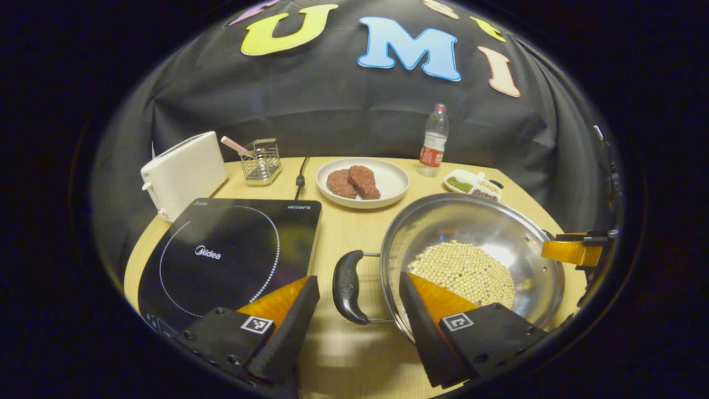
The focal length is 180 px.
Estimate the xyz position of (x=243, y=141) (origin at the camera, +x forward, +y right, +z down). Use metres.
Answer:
(0.491, -0.385, -0.245)

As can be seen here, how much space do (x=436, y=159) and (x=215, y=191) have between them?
2.002 ft

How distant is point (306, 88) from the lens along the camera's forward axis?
41.1cm

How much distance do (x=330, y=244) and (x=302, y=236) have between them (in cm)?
6.9

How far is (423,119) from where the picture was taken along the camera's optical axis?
0.471 m

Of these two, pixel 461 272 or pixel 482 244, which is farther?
pixel 482 244

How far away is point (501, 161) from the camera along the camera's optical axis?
53.2 cm

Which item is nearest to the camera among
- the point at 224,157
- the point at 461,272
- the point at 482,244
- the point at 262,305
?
the point at 262,305

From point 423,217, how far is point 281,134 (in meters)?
0.505

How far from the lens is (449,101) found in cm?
42.3

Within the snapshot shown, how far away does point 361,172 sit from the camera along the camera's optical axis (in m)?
0.397

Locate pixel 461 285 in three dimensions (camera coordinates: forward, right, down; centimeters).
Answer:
(18.0, 14.3, 12.5)

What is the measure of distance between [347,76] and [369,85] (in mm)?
73

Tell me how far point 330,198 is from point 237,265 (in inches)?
8.51

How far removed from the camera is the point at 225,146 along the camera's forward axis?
1.613 ft

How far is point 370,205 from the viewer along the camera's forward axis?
322mm

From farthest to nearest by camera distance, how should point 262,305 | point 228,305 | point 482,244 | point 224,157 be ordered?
point 224,157
point 482,244
point 228,305
point 262,305

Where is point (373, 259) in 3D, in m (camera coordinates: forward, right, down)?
(0.242, 0.027, 0.091)

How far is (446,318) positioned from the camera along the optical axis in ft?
0.213

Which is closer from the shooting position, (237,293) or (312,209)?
(237,293)

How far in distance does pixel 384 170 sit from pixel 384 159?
0.392ft

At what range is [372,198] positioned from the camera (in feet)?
1.118
